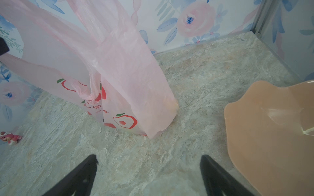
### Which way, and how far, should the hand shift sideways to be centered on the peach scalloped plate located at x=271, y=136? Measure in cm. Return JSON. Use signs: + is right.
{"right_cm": 28.1}

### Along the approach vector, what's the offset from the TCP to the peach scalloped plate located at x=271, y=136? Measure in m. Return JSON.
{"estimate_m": 0.121}

